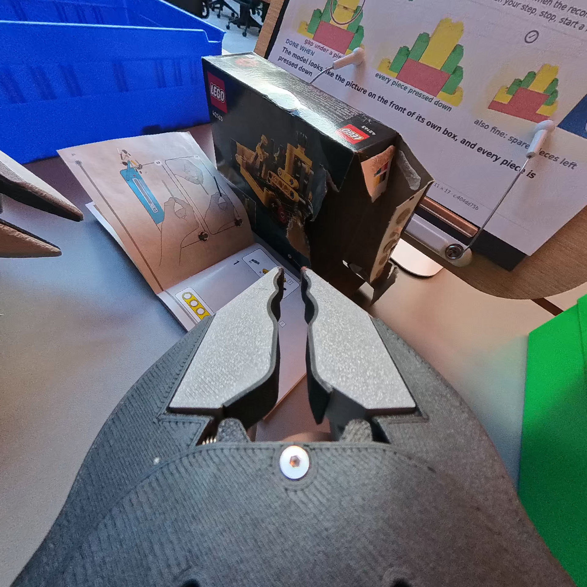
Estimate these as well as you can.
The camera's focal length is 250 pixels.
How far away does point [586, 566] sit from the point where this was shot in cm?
11.0
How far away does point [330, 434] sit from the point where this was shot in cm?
15.8
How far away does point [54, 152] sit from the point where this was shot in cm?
25.8
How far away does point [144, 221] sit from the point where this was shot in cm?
17.9
